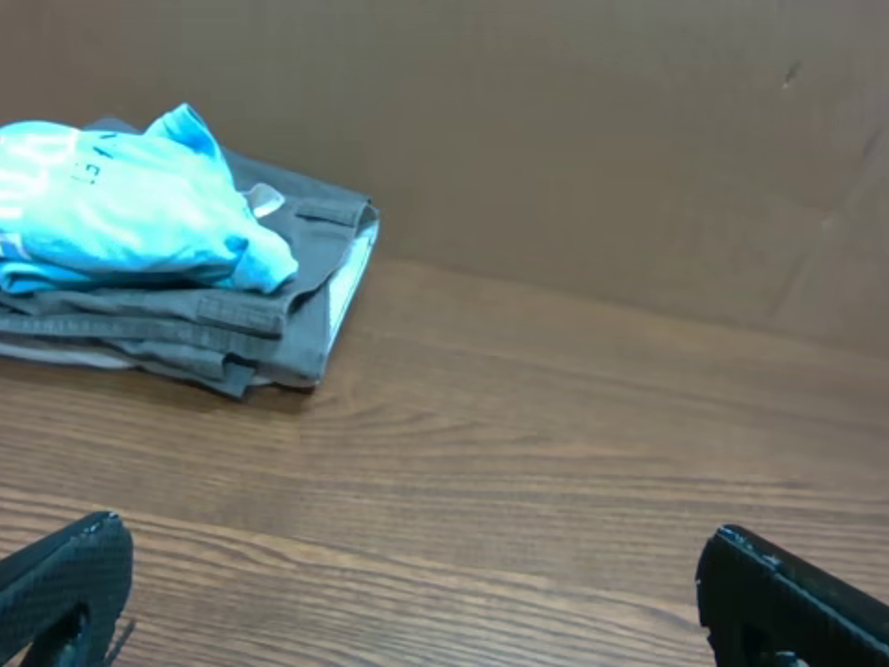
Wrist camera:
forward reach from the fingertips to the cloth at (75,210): 10 inches.
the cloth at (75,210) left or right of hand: Left.
